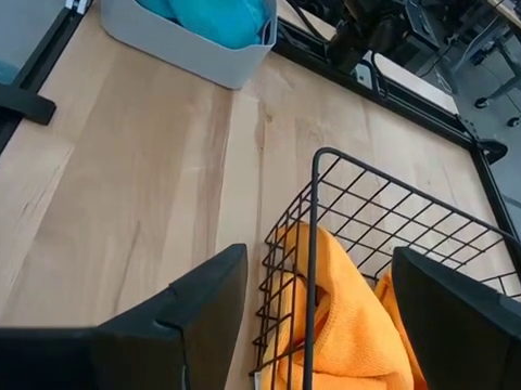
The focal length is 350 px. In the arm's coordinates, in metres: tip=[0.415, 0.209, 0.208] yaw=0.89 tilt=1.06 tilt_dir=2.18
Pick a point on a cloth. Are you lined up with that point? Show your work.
Cloth: at (360, 356)
Going straight down, the gripper lands at: (178, 372)
Error right in the image: about 0.111 m
Error up in the image: about 0.006 m
Image right, in the arm's axes = (cos(yaw), sin(yaw)) = (cos(0.89), sin(0.89)) = (0.629, 0.777)
Image up, in the arm's axes = (-sin(yaw), cos(yaw)) = (-0.777, 0.629)
Move = error right * image right + error up * image up = 0.111 * (0.629, 0.777) + 0.006 * (-0.777, 0.629) = (0.065, 0.090) m
New position = tip + move = (0.415, 0.209) + (0.065, 0.090) = (0.480, 0.299) m
Length of the move = sqrt(0.065^2 + 0.090^2) = 0.111 m
Lined up (within 0.02 m)? 0.111 >= 0.02, so no
